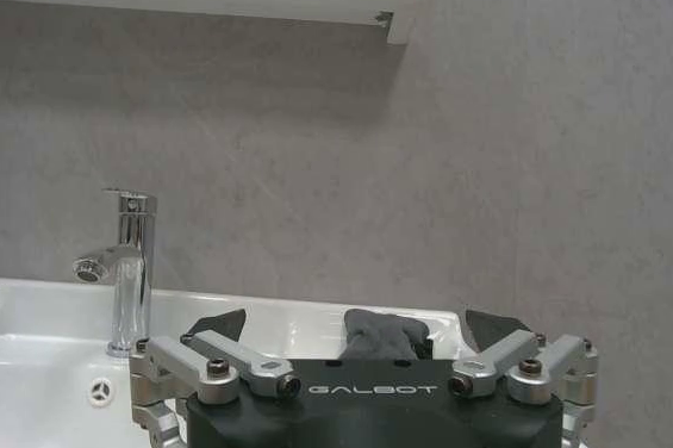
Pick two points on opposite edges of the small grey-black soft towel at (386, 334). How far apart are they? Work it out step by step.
Real span ≈ 9.5 cm
Edge pixels: (347, 334), (428, 334)
Apparent span = 428 − 347 = 81 px
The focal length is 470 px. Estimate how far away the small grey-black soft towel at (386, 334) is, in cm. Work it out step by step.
Distance = focal length × real span ÷ apparent span = 470 × 9.5 ÷ 81 = 55.1 cm
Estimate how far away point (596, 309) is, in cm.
62.8
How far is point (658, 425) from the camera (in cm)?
61.9
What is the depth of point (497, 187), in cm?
63.8
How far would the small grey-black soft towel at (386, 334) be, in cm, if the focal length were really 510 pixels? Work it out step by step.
Distance = focal length × real span ÷ apparent span = 510 × 9.5 ÷ 81 = 59.8 cm
